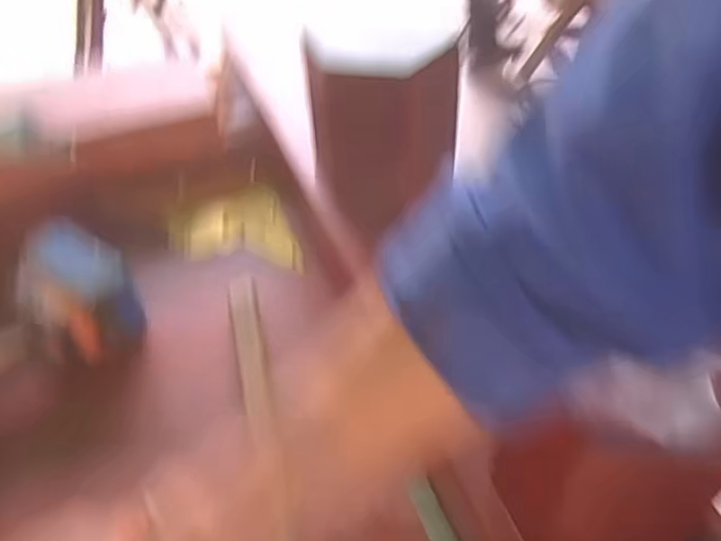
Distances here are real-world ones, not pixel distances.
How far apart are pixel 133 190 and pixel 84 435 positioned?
327mm

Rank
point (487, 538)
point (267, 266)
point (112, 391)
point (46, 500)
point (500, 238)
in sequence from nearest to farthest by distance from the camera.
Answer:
1. point (500, 238)
2. point (487, 538)
3. point (46, 500)
4. point (112, 391)
5. point (267, 266)

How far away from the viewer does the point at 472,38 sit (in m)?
2.457

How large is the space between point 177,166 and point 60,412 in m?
0.342

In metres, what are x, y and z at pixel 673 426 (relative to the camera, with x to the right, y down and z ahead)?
(0.154, 0.077, 0.308)

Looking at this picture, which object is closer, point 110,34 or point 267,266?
point 267,266

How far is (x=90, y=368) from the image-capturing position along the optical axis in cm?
61.4

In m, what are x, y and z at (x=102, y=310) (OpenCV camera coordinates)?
(-0.237, 0.037, 0.632)

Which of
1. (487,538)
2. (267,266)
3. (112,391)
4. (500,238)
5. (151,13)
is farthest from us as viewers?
(151,13)

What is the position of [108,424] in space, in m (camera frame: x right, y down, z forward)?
(-0.220, 0.136, 0.599)

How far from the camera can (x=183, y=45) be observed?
2.667 meters

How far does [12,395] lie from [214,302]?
18.7 centimetres

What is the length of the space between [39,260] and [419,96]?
39.9 centimetres

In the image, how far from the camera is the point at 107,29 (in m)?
2.131

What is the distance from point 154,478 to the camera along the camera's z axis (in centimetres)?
58.4

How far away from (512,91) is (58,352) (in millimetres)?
2293

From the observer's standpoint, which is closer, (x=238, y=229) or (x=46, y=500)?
(x=46, y=500)

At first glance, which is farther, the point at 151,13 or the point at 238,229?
the point at 151,13

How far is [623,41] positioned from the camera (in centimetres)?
20.4

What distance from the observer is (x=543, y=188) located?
0.755 feet

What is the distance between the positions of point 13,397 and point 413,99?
46.8cm

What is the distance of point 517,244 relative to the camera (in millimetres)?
229

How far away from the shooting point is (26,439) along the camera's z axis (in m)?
0.575
